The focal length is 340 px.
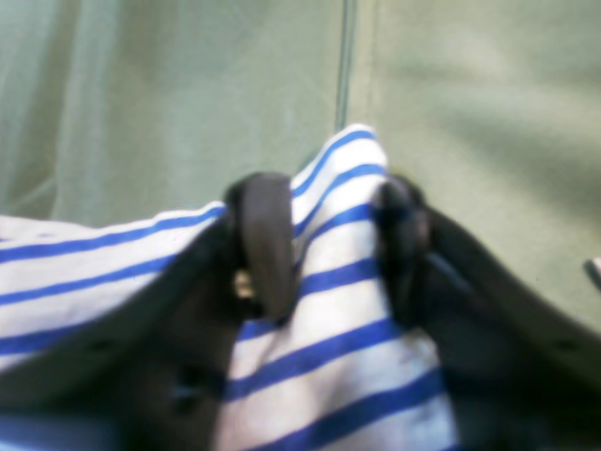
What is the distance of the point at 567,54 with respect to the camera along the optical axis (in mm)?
131

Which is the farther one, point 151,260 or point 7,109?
point 7,109

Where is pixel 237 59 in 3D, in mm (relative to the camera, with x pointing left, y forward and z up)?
(28, 159, 75)

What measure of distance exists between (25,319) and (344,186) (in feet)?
0.386

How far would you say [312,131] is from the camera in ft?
0.486

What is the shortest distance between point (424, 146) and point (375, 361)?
0.291 ft

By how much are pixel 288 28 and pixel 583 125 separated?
13.2 centimetres

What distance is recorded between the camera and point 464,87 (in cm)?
13.8

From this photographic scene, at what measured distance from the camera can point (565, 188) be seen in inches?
4.89

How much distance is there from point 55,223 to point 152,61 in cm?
8.3

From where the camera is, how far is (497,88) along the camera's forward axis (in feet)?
0.444

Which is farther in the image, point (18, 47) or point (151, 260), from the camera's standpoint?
point (18, 47)

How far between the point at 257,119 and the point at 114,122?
6.7 centimetres

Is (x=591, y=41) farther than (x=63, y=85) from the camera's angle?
No

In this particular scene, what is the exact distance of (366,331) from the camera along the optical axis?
98 mm

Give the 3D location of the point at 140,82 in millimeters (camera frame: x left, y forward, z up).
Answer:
(73, 166, 66)

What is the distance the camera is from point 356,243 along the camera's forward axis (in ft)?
0.345

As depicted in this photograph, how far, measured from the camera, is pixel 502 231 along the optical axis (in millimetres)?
128

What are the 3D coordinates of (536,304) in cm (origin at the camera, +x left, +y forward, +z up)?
(-4.4, 6.0, -1.5)

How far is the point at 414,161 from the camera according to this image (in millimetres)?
138

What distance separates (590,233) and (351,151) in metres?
0.098
